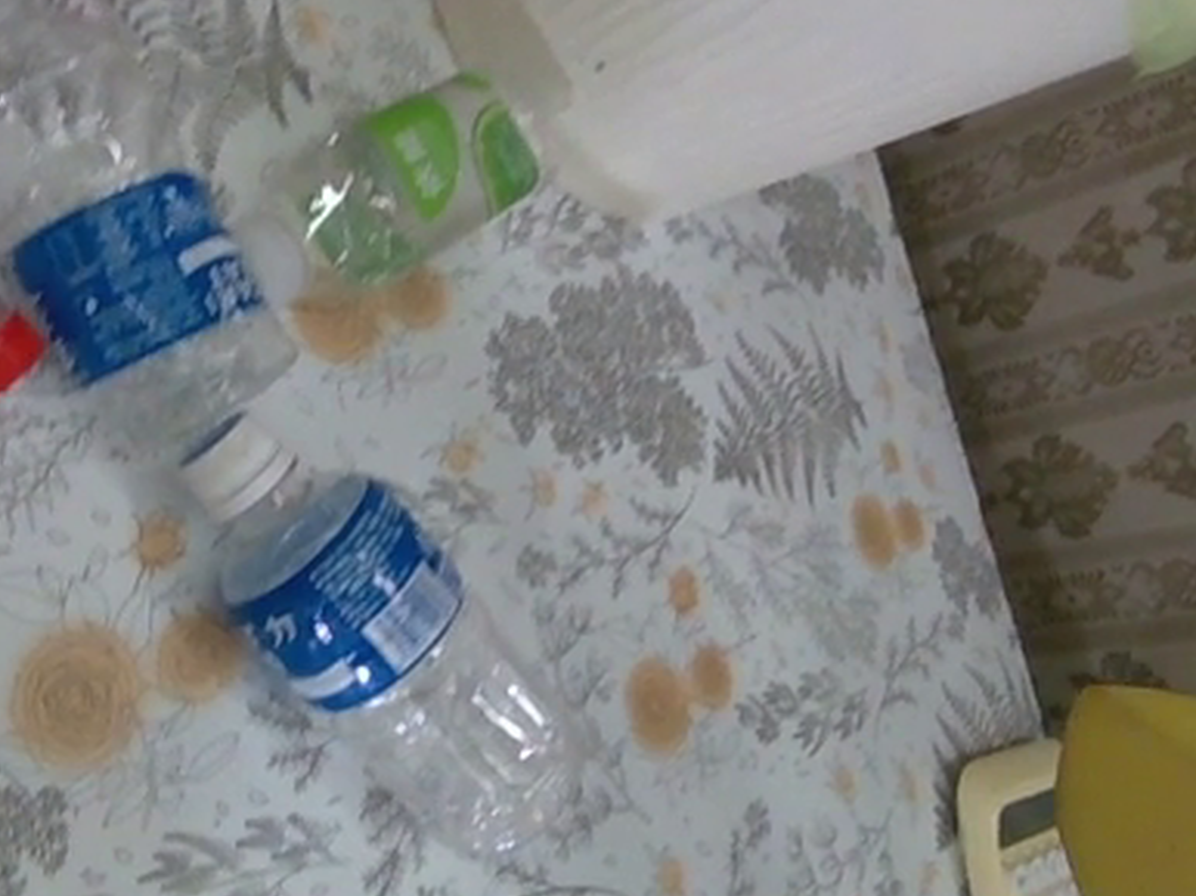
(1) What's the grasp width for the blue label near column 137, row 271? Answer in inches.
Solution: 2.2 inches
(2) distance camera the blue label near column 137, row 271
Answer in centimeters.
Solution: 34.4 centimeters
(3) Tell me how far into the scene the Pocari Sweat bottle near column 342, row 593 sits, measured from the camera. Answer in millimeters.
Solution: 353 millimeters
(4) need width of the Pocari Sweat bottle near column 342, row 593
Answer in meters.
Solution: 0.061 meters
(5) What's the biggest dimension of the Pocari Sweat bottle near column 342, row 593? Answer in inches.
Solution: 6.5 inches
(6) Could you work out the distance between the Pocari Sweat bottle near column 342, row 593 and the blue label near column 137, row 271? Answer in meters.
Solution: 0.110 meters
